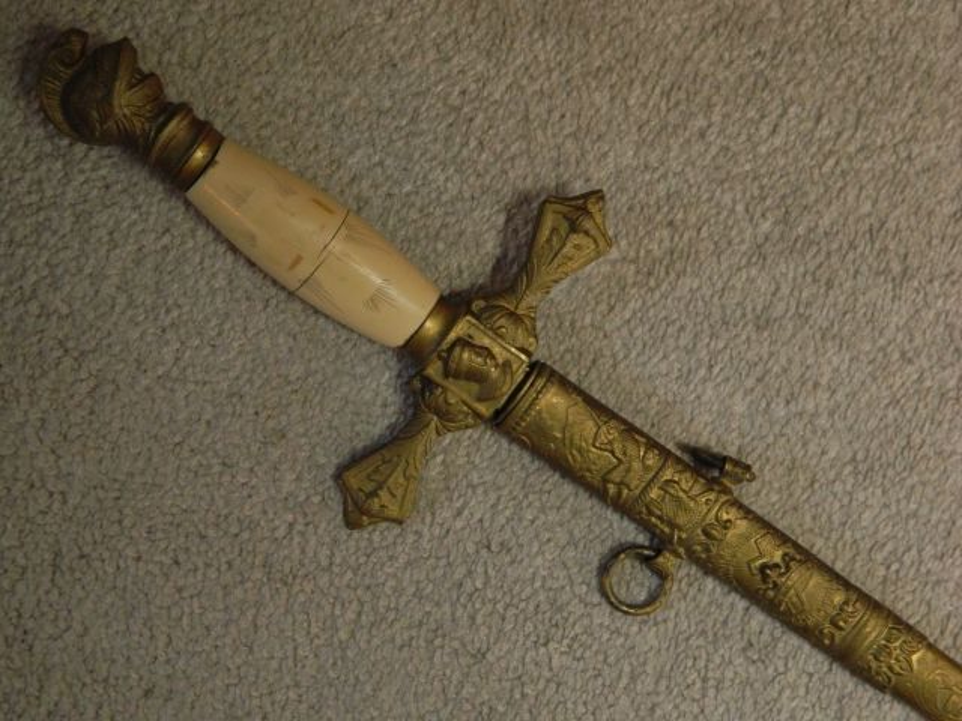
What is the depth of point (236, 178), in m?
0.70
